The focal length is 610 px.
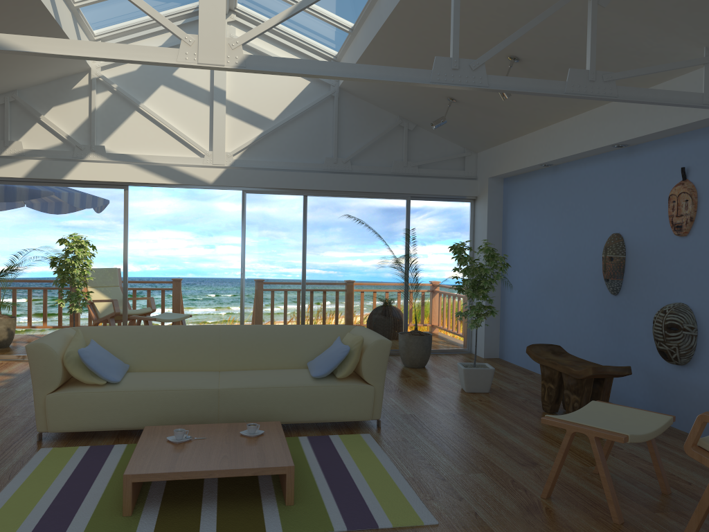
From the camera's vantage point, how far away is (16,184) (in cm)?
675

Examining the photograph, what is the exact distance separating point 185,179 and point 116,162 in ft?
2.59

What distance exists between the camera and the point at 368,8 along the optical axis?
18.9 ft

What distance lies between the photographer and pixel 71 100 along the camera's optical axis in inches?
269

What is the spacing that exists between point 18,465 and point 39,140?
4.40 m

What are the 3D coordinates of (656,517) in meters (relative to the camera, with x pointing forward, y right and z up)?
(3.00, 1.47, -1.23)

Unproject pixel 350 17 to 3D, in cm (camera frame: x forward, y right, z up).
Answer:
(620, -4, 251)

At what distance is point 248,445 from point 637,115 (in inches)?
149

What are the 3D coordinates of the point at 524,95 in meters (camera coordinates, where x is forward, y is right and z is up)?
(5.62, 1.56, 1.56)

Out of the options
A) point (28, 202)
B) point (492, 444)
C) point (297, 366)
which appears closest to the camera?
point (492, 444)

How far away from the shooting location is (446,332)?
785cm

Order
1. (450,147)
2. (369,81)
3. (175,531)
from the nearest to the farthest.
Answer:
(175,531) → (369,81) → (450,147)

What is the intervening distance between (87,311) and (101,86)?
2.53 metres

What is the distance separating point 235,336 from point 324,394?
994 millimetres

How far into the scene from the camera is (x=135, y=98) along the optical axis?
6.97 m

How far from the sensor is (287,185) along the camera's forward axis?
725 cm

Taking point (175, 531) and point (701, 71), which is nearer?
point (175, 531)

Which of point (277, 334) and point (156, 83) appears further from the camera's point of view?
point (156, 83)

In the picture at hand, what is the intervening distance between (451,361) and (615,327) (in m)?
2.28

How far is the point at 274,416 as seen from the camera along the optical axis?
4.21 m

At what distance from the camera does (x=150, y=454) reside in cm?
314

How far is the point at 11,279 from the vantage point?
678 centimetres

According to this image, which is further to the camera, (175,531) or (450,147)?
(450,147)
